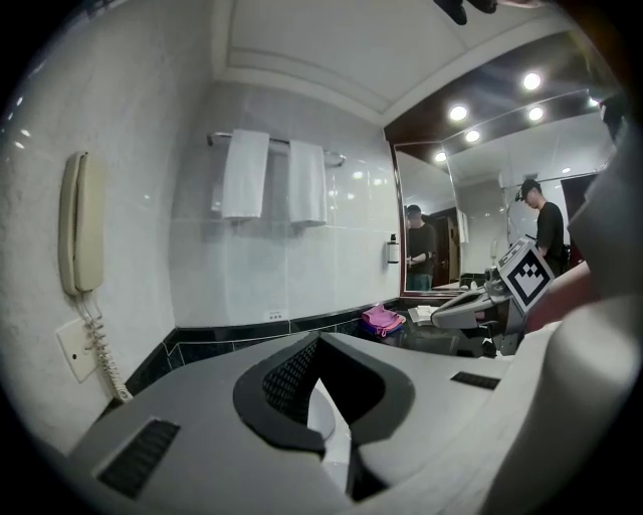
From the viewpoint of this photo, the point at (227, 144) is 488 mm away.
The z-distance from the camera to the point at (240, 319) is 528 mm.
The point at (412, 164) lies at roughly 909 mm from the camera.
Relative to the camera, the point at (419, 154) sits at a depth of 858 mm.
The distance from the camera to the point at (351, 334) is 745 mm.
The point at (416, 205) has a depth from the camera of 905 mm.
